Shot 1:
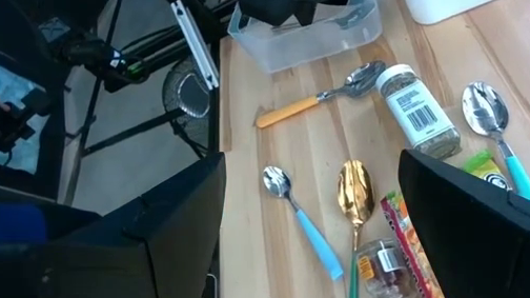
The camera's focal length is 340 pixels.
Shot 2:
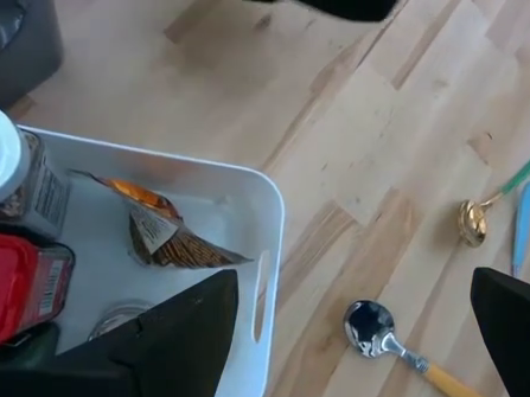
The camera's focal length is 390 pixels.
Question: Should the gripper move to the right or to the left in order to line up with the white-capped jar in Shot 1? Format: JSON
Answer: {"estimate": "right"}

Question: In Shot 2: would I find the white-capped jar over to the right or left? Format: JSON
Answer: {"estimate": "left"}

